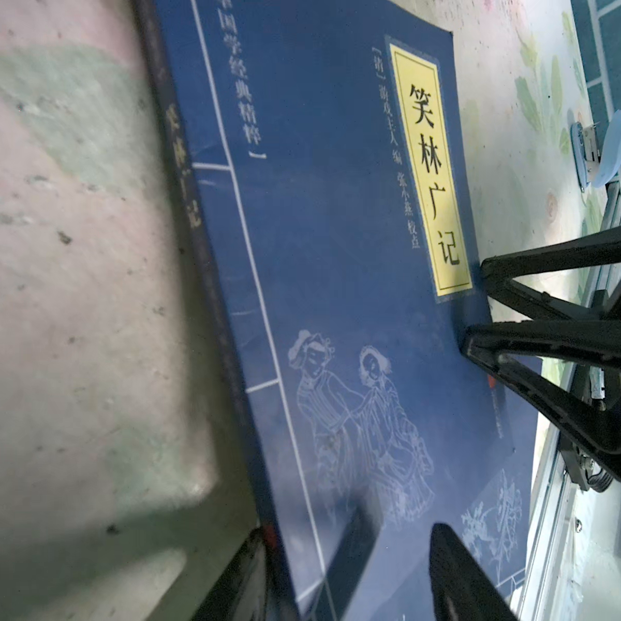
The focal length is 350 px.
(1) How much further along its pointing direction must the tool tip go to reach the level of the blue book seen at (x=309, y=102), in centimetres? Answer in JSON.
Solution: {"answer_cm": 6.6}
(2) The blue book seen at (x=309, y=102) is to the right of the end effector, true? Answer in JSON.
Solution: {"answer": false}
